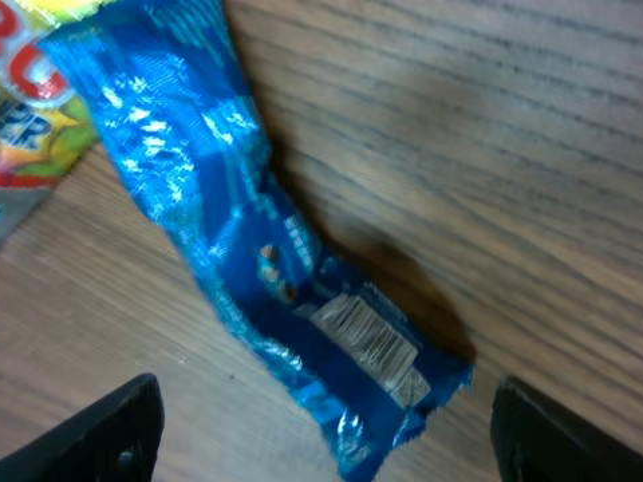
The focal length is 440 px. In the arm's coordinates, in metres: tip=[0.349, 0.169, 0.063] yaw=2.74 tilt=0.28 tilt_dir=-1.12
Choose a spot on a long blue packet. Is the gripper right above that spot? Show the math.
Long blue packet: pixel (145, 55)
Where the gripper would land: (354, 314)
Offset right in the image ≈ -0.062 m
Offset up in the image ≈ 0.078 m
Image right, in the arm's axes = (cos(yaw), sin(yaw)) = (cos(2.74), sin(2.74)) = (-0.920, 0.391)
Image up, in the arm's axes = (-sin(yaw), cos(yaw)) = (-0.391, -0.920)
Move = offset right × image right + offset up × image up = -0.062 × (-0.920, 0.391) + 0.078 × (-0.391, -0.920) = (0.027, -0.096) m
Goal = tip + move = (0.349, 0.169) + (0.027, -0.096) = (0.376, 0.073) m
Distance to move = √(0.027² + (-0.096)²) = 0.100 m
Lined up (within 0.02 m)? 0.100 ≥ 0.02, so no
